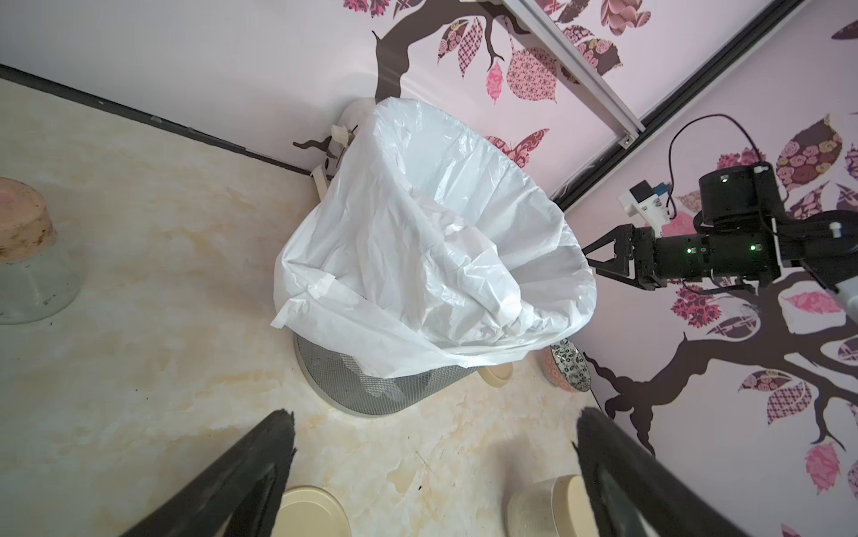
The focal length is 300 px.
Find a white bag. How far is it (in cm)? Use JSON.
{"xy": [433, 269], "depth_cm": 18.6}
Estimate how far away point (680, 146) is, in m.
0.732
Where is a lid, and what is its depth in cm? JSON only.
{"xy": [311, 513], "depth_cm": 20.6}
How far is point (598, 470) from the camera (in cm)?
8.1
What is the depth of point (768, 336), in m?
0.586
